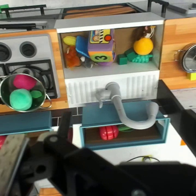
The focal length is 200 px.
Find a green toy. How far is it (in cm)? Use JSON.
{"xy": [21, 99], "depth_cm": 55.5}
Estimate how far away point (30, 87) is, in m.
0.585
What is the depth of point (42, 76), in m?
0.619
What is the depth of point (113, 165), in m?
0.086
